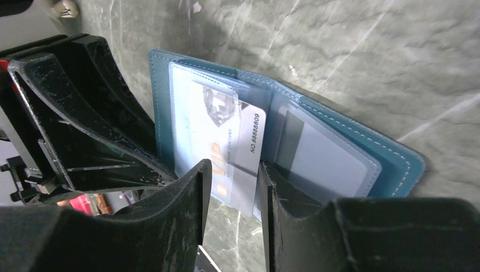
If the camera swivels sideways, in which direction, right or left, does the holder at (x=396, y=164) get centred before it is lost?
Right.
To move the holder at (x=396, y=164) closer to the middle of the picture, which way would it have to go, left or right?
Left.
